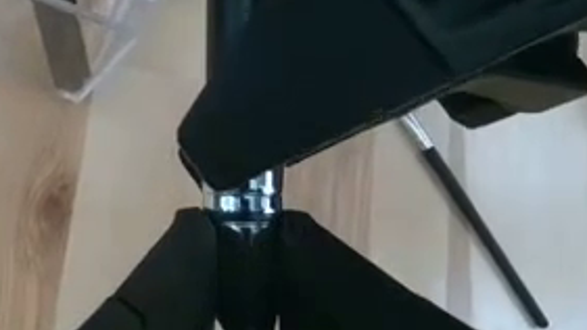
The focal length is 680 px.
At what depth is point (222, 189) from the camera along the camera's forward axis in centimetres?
10.5

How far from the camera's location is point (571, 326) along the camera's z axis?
1.227 feet

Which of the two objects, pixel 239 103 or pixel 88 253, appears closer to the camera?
pixel 239 103

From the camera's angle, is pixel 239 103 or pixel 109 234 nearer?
pixel 239 103

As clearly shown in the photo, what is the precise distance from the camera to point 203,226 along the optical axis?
99 millimetres

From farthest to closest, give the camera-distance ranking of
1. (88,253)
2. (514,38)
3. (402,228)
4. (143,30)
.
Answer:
(402,228)
(143,30)
(88,253)
(514,38)

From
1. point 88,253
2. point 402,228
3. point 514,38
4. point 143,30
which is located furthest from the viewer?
point 402,228

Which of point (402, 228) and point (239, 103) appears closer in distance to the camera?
point (239, 103)

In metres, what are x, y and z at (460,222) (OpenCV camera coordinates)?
(0.080, 0.028, 0.351)

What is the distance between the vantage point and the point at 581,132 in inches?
15.93

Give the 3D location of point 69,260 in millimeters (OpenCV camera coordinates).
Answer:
(-86, 37, 253)

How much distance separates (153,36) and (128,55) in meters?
0.015

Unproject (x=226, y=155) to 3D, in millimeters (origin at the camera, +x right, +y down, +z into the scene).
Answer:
(-11, -1, 104)

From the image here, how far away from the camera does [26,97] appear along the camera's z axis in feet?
0.834

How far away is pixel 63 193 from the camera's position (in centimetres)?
25.6

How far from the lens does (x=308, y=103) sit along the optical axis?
3.85 inches

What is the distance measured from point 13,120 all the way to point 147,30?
7.0cm

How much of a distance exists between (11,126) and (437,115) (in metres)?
0.209

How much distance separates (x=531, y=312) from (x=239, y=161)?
29.4 cm

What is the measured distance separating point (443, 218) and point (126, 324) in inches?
11.54

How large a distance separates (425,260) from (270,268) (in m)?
0.243

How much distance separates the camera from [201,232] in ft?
0.313

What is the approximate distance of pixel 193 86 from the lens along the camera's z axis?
29.1 cm
